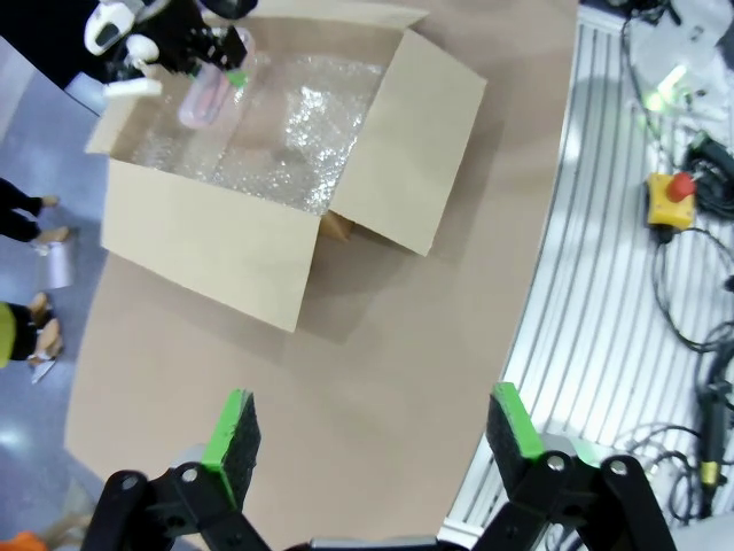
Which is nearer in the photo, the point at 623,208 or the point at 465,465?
the point at 465,465

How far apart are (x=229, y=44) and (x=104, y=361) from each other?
487mm

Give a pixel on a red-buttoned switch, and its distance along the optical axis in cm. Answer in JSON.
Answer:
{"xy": [671, 195], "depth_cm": 50.4}

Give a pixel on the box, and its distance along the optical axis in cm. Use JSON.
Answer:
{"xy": [208, 235], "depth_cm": 45.4}

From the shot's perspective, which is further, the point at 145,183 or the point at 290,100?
the point at 290,100

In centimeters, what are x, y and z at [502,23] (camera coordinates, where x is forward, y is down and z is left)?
(51.7, -38.7, -20.5)

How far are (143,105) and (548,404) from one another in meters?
0.752

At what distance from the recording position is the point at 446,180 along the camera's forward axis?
44.7 cm

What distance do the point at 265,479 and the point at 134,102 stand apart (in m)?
0.557

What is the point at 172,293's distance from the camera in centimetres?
54.0

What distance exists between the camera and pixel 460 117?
0.452 metres

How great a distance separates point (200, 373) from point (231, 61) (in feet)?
1.316

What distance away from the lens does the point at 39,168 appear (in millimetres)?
1881

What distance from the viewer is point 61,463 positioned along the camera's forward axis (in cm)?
151.3

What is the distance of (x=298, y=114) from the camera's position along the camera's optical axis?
0.538m

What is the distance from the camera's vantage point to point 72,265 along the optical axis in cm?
168.1

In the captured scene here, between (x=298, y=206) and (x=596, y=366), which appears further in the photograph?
(x=596, y=366)

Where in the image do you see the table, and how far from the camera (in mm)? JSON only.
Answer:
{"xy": [379, 346], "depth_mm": 478}

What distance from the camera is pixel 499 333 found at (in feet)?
1.491

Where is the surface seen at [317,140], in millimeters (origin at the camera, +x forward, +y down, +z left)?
(526, -186, 65)
